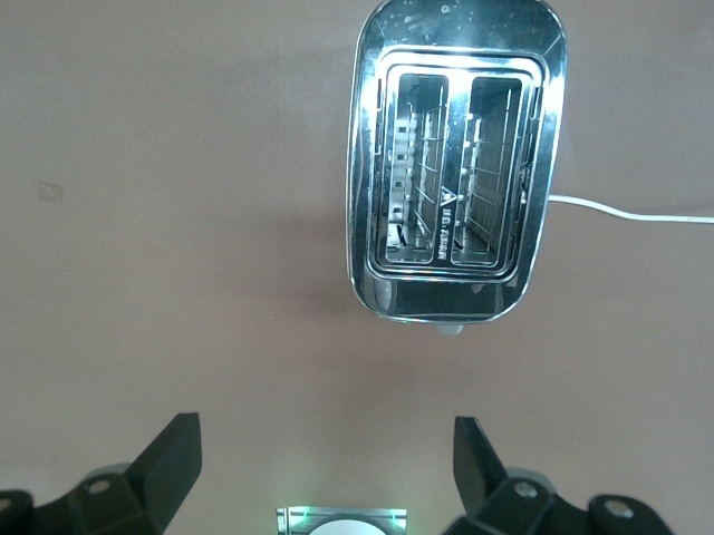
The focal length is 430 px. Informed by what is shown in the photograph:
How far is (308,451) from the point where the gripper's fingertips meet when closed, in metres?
0.499

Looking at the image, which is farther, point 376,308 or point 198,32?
point 198,32

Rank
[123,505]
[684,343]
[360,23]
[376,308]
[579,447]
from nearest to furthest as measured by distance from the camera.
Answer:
[123,505] → [376,308] → [360,23] → [684,343] → [579,447]

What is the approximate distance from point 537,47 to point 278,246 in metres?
0.346

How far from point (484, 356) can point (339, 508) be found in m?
0.323

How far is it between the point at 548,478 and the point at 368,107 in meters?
0.590

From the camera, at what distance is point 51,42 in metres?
0.468

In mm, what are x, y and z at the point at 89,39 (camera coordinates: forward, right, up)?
(466, -294, 251)

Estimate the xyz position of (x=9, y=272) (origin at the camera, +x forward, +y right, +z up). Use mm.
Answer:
(542, -444, -4)

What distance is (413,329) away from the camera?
22.01 inches

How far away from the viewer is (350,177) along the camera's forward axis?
0.331 m

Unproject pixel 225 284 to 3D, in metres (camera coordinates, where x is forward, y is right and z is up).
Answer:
(0.545, -0.169, -0.020)

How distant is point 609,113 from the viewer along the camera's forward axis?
479mm

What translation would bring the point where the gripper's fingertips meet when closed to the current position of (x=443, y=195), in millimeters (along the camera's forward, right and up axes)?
(167, 75, 116)

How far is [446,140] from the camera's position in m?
0.320

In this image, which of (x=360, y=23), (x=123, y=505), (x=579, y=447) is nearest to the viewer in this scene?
(x=123, y=505)

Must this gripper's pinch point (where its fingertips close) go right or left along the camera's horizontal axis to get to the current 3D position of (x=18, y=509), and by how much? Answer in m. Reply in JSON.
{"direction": "left", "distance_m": 0.066}

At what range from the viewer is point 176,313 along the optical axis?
55.7 centimetres

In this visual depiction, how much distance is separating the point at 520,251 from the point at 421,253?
0.257 ft

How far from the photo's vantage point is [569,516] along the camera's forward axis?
101 millimetres

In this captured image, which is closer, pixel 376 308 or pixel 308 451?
pixel 376 308

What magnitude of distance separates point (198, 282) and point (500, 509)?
0.507 meters

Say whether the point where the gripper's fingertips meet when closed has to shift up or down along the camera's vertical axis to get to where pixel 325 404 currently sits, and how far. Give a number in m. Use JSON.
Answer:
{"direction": "down", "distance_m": 0.126}

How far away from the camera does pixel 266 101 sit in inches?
18.98

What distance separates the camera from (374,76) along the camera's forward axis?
305 millimetres

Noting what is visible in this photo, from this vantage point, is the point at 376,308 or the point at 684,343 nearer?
the point at 376,308

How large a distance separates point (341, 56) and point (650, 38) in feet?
1.085
